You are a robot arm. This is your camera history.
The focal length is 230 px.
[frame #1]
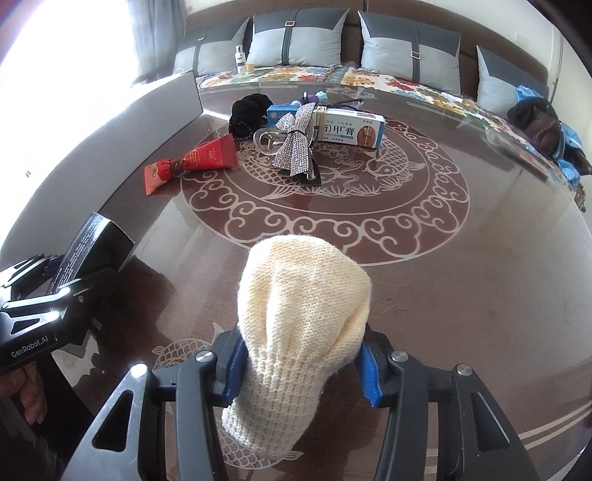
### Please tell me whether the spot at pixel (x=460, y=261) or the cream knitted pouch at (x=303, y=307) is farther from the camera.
The spot at pixel (x=460, y=261)

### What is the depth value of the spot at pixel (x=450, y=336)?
Around 12.6 centimeters

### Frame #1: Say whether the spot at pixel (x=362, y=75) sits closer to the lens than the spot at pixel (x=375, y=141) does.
No

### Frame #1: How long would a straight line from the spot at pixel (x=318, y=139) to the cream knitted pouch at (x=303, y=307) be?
Around 23.6 centimeters

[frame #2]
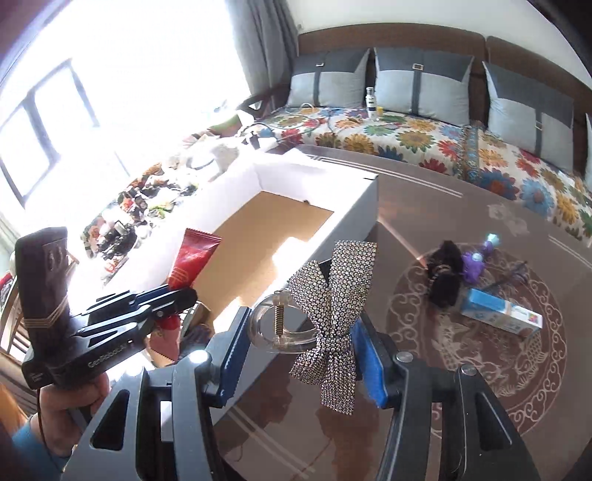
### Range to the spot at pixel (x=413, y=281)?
Around 31.7 centimeters

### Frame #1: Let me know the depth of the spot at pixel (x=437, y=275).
Around 15.4 centimeters

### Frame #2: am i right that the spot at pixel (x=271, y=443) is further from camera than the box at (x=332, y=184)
No

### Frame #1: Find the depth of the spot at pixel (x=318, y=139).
Around 25.6 centimeters

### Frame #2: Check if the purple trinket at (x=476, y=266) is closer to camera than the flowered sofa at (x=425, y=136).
Yes

